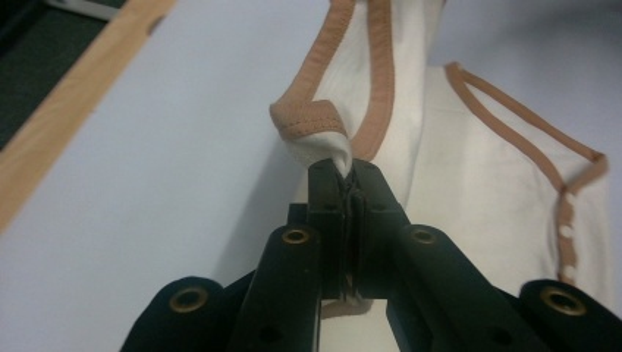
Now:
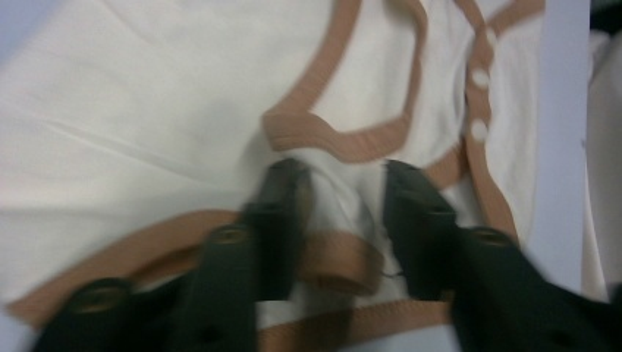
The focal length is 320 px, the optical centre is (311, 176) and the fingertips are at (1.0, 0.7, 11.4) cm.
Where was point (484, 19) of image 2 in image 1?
[564, 183]
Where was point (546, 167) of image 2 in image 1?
out of view
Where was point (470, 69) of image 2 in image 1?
[558, 225]
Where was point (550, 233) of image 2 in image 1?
out of view
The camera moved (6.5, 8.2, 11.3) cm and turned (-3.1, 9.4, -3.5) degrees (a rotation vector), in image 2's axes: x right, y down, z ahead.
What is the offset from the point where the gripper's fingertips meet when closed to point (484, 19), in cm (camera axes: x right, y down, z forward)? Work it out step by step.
Match in image 1: (564, 183)
Lens distortion: small
With the camera's turn undone = (564, 183) rotated by (3.1, -9.4, 3.5) degrees = (487, 178)
Parallax in y = 178 - 19 = 159 px
Pixels from centre = 178 - 176 = 2 px
Depth = (focal length * move down - pixels from centre * move ahead) / parallax = (320 * 8.2 - 2 * 11.3) / 159 = (2624 - 22.6) / 159 = 2601.4 / 159 = 16.4 cm
Right of the camera = (x - centre x) * depth / focal length = (484 - 311) * 16.4 / 320 = 8.9 cm
Down from the camera = (y - centre y) * depth / focal length = (19 - 176) * 16.4 / 320 = -8.0 cm
From the fingertips = (right, down, depth) - fingertips = (8.9, -8.0, 16.4) - (1.0, 0.7, 11.4) = (7.9, -8.7, 5.0) cm
Between the fingers? no
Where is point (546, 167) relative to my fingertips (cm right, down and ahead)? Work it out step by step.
Match in image 1: out of view, so can't triangulate
Estimated depth: about 13.8 cm
Right of the camera: about 10.3 cm
Down from the camera: about -0.4 cm
From the fingertips = (right, down, depth) - fingertips = (10.3, -0.4, 13.8) - (1.0, 0.7, 11.4) = (9.3, -1.1, 2.4) cm
Between the fingers? no
